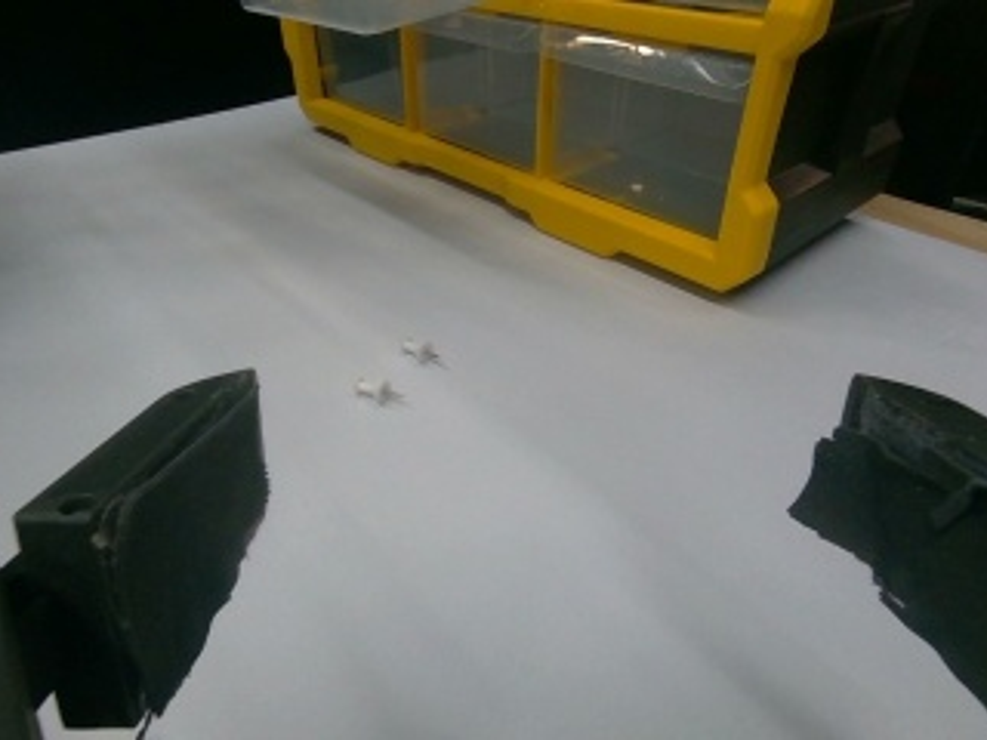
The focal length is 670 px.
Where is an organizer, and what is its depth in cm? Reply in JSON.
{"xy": [677, 127], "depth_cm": 30.3}
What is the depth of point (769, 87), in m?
0.256
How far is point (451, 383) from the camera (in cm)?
27.3
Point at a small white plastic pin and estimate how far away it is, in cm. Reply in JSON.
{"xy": [417, 346], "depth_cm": 29.1}
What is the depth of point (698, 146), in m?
0.299
